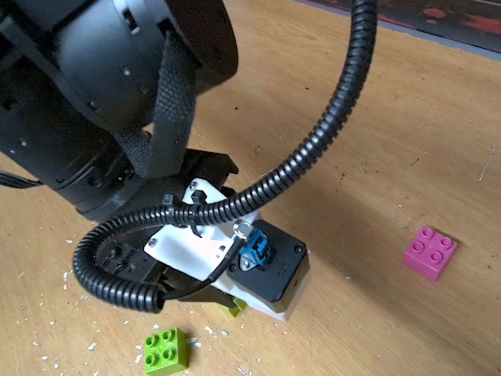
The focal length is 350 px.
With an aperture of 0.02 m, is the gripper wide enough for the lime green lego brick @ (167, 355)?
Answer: No.
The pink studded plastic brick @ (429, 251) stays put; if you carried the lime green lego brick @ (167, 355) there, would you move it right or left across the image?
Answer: Right.
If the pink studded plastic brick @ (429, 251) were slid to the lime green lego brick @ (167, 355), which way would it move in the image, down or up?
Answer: Down.
